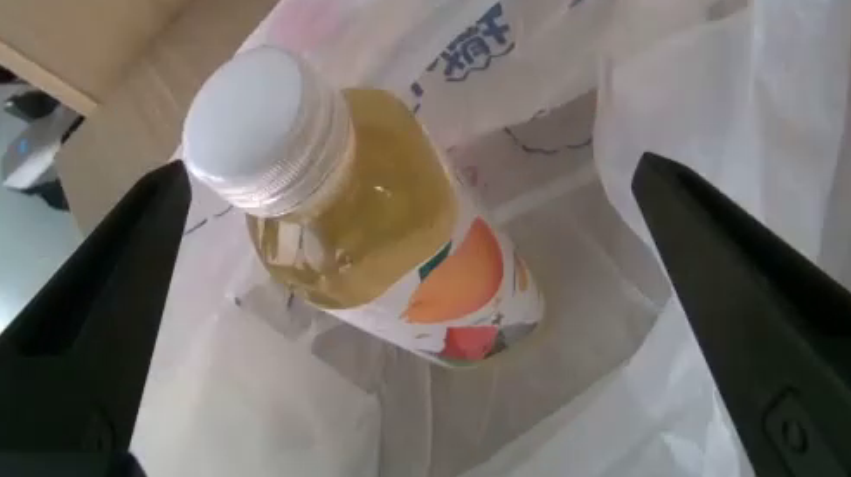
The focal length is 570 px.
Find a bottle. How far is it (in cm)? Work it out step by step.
Location: (376, 239)
Edges: (275, 279), (436, 151)
Span in pixels = sqrt((436 - 275)^2 + (279 - 151)^2) = 206 px
Real span: about 5.6 cm
Distance = focal length * real span / span in pixels = 570 * 5.6 / 206 = 15.5 cm
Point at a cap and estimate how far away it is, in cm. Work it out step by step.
Location: (268, 139)
Edges: (216, 190), (317, 76)
Span in pixels = sqrt((317 - 216)^2 + (190 - 76)^2) = 152 px
Real span: about 3.4 cm
Distance = focal length * real span / span in pixels = 570 * 3.4 / 152 = 12.8 cm
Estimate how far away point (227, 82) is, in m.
0.134
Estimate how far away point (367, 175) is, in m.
0.138
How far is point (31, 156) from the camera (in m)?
1.615
